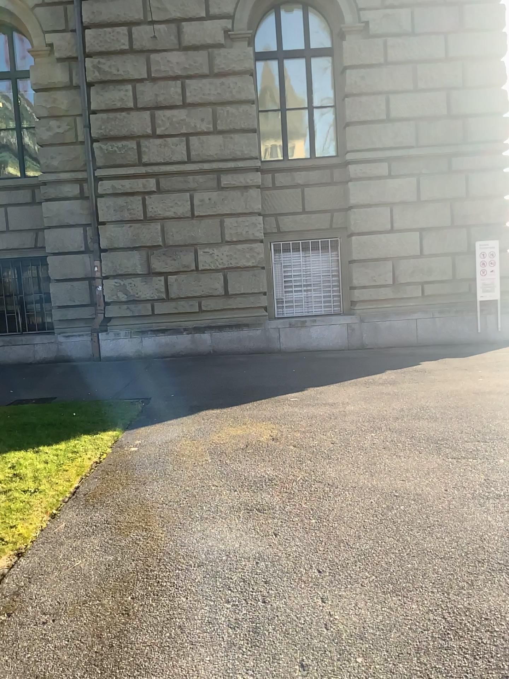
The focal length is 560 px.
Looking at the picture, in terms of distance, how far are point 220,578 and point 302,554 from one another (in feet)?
1.48

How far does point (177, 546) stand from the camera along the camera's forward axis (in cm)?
304

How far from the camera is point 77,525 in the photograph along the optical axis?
336 centimetres

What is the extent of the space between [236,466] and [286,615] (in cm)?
195

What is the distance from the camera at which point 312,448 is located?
4.68 metres

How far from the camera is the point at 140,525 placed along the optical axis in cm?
333

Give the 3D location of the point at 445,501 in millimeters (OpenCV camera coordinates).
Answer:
(1177, 1037, 3449)

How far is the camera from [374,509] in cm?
339

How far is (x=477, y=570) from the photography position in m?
2.67

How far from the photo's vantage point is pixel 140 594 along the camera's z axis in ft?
8.54

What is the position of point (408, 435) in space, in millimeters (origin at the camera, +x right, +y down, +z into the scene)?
(1333, 886, 4840)

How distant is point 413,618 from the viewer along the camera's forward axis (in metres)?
2.34

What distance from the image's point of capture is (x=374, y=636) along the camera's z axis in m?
2.24

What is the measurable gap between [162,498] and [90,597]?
1.14m

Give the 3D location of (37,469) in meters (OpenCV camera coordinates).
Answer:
(-1.67, 1.06, 4.36)
